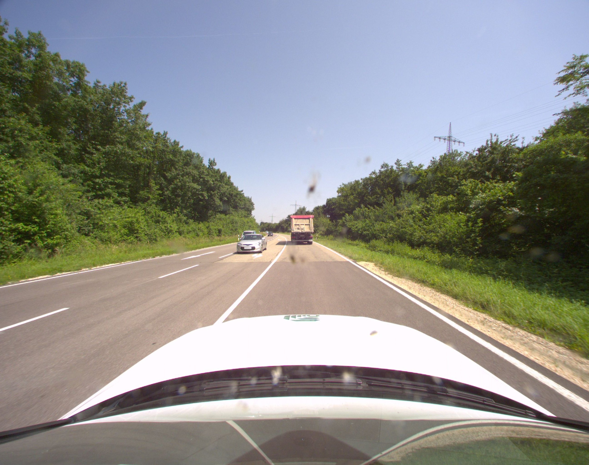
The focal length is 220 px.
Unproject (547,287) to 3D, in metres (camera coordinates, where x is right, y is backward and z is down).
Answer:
(6.86, -6.07, 1.53)

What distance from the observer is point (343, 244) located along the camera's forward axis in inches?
883

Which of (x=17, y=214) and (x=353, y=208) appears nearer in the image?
(x=17, y=214)

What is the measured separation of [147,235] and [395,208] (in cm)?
2511

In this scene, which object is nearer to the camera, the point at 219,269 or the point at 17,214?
the point at 219,269

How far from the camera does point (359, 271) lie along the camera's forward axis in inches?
326

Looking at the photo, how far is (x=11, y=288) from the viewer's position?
20.7 feet

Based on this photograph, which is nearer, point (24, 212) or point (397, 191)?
point (24, 212)

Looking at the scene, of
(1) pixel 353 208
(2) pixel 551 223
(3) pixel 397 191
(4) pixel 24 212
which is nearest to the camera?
(2) pixel 551 223

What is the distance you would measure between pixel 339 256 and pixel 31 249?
15.9 m

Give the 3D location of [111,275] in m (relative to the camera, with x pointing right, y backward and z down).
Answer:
(-6.96, -8.19, 1.62)

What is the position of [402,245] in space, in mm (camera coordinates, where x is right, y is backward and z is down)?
(6742, -14280, 928)

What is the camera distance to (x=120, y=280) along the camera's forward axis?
725 centimetres

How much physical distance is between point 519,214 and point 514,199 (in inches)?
43.6

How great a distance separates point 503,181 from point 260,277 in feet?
54.0

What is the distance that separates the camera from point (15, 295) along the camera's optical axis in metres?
5.57

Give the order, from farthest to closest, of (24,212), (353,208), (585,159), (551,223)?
(353,208) > (24,212) > (551,223) > (585,159)

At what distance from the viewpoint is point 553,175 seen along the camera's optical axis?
744 centimetres

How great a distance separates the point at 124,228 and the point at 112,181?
13.7 metres

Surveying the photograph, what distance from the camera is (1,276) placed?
303 inches

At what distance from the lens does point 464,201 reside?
16046 millimetres

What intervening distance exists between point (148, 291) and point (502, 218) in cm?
1673

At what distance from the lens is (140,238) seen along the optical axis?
19.7 metres
